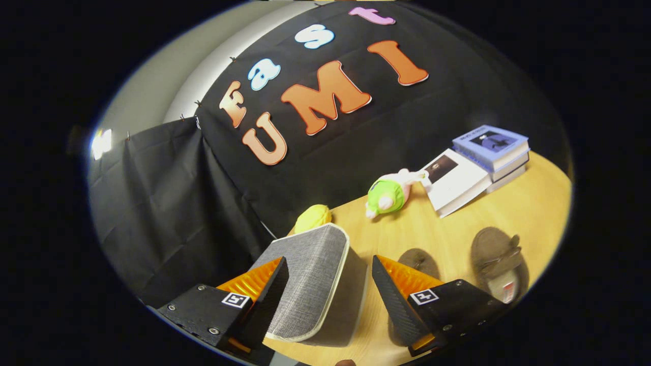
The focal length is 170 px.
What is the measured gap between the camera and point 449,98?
0.462 m

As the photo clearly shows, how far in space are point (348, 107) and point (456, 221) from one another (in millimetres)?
630

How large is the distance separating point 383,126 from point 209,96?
1.325 m

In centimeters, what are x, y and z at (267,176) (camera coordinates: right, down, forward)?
(-37.9, -9.0, 96.5)

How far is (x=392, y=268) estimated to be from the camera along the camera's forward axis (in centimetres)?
11.3

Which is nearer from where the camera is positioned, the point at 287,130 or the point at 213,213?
the point at 287,130

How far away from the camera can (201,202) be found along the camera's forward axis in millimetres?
827

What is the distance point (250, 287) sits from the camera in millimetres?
83

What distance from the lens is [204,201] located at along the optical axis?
0.849 m

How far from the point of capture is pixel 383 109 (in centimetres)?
59.4

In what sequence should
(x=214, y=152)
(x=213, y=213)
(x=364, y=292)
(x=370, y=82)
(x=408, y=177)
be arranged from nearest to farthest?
(x=364, y=292)
(x=408, y=177)
(x=370, y=82)
(x=213, y=213)
(x=214, y=152)

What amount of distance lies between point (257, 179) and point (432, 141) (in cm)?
101.0

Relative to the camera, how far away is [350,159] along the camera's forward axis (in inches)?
29.56

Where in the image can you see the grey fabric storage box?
(310,284)

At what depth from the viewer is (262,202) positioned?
1.074 m

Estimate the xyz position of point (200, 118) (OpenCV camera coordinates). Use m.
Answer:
(-1.076, -0.676, 0.943)

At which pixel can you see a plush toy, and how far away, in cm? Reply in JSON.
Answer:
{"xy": [389, 193], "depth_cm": 42.2}

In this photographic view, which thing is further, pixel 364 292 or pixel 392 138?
pixel 392 138

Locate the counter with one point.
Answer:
[508,213]

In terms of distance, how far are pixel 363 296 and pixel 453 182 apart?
1.203ft
